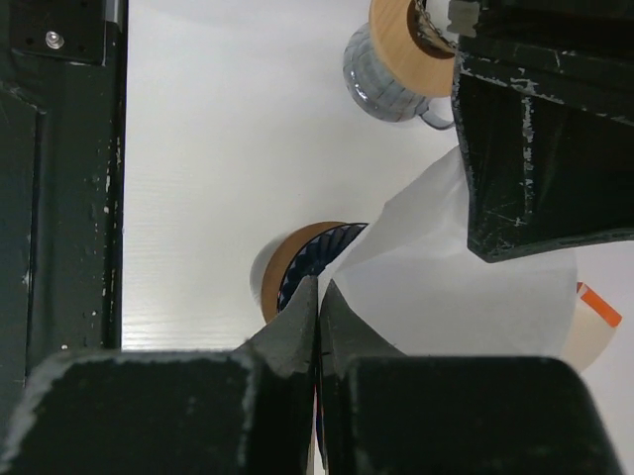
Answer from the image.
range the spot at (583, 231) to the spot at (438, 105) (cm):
38
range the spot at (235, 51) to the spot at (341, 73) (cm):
11
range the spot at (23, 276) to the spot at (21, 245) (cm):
3
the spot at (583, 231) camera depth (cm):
10
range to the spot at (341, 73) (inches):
16
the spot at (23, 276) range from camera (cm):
34
